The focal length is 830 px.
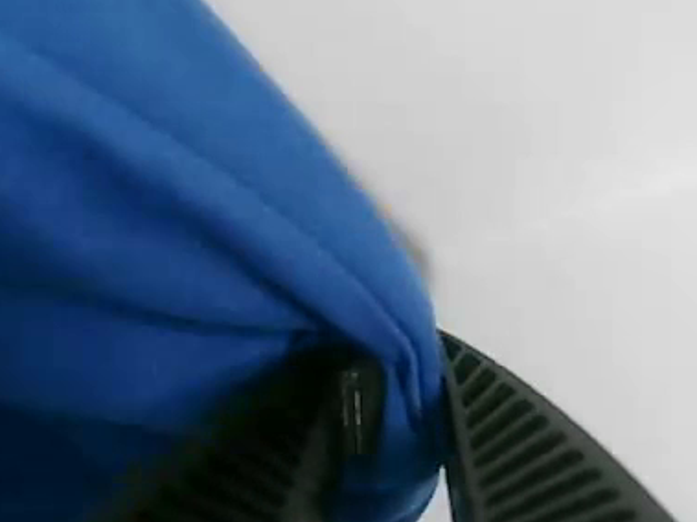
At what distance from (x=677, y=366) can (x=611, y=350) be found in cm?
5.4

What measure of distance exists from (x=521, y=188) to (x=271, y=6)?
10.78 inches

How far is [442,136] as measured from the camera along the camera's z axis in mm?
708

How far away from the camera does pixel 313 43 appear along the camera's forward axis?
65.3cm

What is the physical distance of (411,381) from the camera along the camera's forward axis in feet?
0.415

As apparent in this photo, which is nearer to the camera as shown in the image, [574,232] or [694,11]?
[694,11]

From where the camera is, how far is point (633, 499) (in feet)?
0.293

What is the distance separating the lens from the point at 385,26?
0.627m

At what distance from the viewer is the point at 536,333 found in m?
0.682

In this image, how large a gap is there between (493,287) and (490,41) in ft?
0.728

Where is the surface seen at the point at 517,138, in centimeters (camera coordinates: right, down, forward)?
(14.4, -10.4, 69.3)

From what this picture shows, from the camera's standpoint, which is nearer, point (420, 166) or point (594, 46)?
point (594, 46)

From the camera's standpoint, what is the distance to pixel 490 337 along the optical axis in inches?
27.92

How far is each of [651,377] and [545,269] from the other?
138mm

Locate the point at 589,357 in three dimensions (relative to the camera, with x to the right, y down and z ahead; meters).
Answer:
(0.189, 0.077, 0.643)

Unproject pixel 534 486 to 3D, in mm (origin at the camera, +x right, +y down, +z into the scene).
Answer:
(21, 25, 94)

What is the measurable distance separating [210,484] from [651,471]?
1.790 feet

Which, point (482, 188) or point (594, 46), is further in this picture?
point (482, 188)

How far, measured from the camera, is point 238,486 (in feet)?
0.321

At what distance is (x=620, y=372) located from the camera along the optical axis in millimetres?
622

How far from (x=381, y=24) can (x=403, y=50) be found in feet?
0.094
